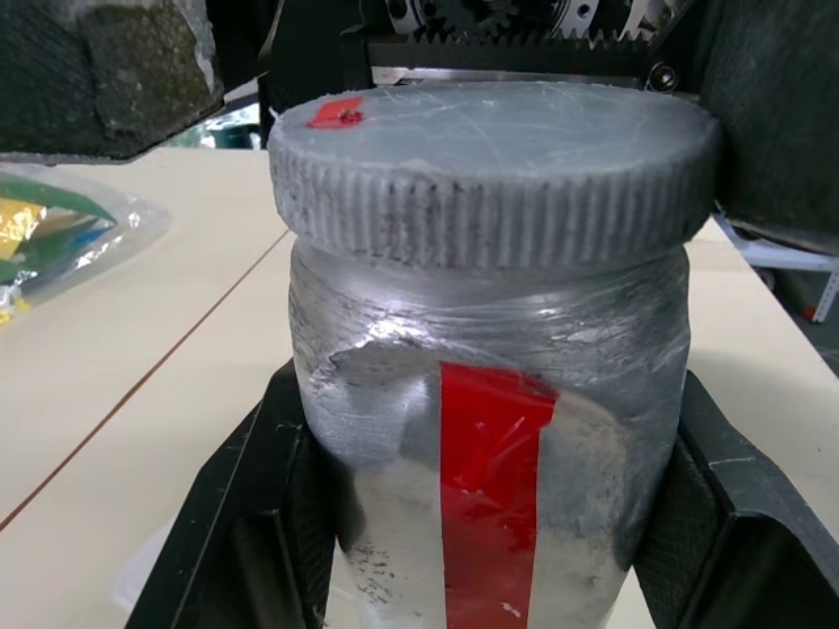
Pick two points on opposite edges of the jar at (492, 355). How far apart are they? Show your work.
True size ~ 4.7 cm
Edges: (295, 355), (686, 355)
Size in the image = 686 - 295 = 391 px
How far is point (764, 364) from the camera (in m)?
0.255
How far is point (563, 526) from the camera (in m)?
0.062
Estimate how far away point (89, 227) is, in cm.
33.5
